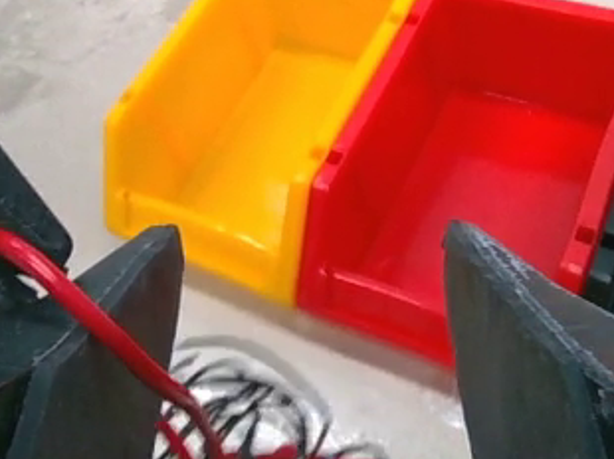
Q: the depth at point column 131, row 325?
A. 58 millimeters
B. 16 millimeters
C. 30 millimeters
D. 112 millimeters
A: D
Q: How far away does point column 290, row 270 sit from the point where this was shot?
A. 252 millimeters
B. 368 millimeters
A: B
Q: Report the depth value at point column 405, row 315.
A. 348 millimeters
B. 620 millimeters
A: A
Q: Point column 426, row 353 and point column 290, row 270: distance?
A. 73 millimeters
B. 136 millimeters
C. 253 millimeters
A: A
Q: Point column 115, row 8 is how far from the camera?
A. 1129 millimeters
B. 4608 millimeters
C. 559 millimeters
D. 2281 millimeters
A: C
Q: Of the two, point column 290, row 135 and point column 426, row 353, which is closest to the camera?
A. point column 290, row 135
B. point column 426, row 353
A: B
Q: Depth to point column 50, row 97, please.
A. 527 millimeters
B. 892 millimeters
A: A
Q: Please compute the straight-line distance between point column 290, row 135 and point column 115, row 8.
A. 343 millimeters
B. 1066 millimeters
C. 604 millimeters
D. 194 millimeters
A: D
